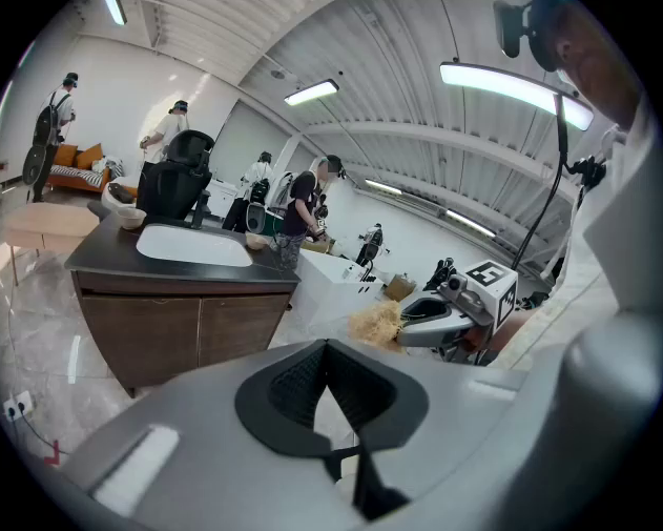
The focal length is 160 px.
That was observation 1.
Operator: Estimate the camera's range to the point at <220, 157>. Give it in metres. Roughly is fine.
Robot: Maybe 2.5 m.
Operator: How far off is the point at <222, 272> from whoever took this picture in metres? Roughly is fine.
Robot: I'd estimate 0.5 m.
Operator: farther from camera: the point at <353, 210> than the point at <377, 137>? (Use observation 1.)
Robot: Yes
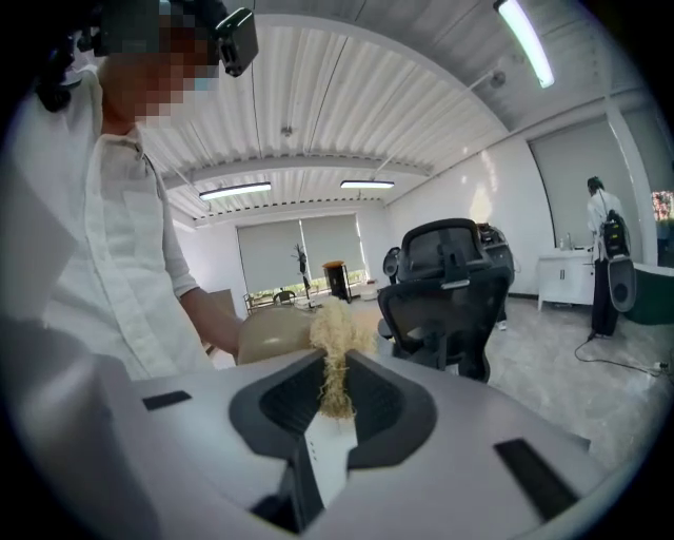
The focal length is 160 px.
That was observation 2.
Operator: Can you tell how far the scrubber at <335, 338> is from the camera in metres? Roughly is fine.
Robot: 0.1 m or so.
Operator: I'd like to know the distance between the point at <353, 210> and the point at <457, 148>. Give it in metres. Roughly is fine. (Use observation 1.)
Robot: Roughly 3.8 m.
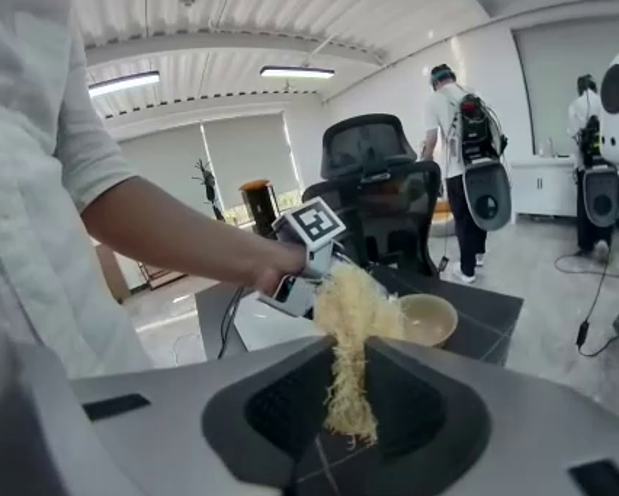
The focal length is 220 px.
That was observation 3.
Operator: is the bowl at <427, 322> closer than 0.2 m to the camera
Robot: No
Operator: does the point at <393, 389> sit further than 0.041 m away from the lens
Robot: Yes
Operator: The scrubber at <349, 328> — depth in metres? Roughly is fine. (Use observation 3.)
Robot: It's roughly 0.1 m from the lens.
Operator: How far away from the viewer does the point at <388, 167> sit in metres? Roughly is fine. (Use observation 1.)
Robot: Roughly 3.4 m.
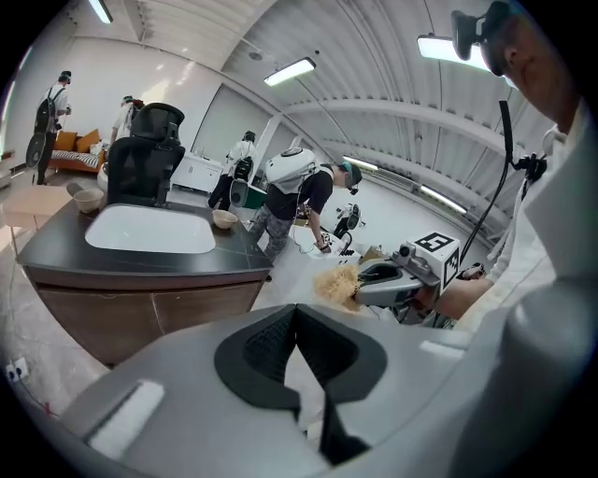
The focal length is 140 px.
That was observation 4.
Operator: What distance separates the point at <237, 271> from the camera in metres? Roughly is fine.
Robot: Roughly 0.4 m.
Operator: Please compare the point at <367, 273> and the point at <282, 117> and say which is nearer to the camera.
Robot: Looks like the point at <367, 273>.
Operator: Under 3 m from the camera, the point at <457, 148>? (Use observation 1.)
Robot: Yes
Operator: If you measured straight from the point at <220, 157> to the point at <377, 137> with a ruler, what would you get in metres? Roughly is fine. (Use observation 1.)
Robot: Best guess: 3.2 m.
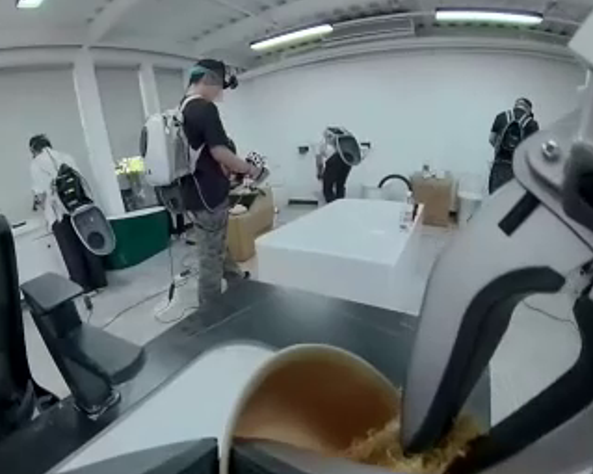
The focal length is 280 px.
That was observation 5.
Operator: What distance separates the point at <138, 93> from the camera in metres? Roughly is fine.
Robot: It's roughly 3.5 m from the lens.
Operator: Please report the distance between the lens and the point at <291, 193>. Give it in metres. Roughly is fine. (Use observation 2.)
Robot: 3.4 m or so.
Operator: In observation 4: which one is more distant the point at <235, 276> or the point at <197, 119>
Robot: The point at <197, 119>, I'd say.
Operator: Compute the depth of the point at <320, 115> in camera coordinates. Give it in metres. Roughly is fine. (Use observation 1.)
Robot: Approximately 2.4 m.
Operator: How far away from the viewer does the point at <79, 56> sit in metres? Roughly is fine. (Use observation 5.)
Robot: Roughly 2.6 m.
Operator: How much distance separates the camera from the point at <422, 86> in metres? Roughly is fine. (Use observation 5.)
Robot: 4.0 m or so.
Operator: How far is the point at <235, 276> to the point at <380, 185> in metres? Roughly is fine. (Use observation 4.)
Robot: Looks like 4.9 m.
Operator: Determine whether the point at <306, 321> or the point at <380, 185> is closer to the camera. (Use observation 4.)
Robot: The point at <306, 321> is in front.
